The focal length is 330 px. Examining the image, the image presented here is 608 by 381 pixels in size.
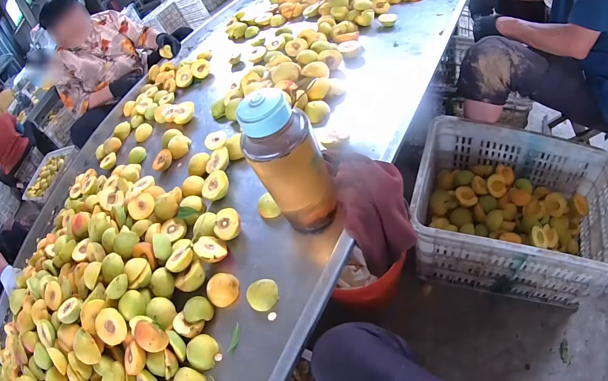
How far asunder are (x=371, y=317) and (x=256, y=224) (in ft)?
1.33

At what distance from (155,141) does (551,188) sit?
1.20 m

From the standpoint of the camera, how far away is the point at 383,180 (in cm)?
47.4

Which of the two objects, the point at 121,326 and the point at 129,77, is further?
the point at 129,77

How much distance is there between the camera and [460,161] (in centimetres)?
87.5

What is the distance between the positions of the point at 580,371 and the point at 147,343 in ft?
3.30

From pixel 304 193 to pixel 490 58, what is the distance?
53.4 centimetres

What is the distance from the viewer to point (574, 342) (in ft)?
1.88

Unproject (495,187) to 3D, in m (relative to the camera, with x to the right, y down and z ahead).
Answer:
(0.502, -0.022, 0.762)

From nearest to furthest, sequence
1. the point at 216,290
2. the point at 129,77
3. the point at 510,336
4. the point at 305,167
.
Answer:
the point at 305,167
the point at 216,290
the point at 510,336
the point at 129,77

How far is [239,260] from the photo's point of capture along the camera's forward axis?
22.33 inches

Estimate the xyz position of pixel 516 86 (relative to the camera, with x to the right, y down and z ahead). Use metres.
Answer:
(0.490, -0.269, 0.636)

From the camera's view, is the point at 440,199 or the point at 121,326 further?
the point at 440,199

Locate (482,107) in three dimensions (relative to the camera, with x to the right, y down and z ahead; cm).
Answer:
(42.8, -21.9, 70.4)

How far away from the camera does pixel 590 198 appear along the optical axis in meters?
0.69

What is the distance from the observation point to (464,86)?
0.70 m

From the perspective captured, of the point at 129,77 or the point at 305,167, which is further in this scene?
the point at 129,77

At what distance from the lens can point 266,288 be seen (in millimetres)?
494

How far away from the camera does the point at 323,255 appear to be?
0.53 meters

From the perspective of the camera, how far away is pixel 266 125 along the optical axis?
0.38 metres

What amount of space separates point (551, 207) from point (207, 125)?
0.96 m

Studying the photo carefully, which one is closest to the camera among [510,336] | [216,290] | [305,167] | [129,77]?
[305,167]

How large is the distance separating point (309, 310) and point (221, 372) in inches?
7.50
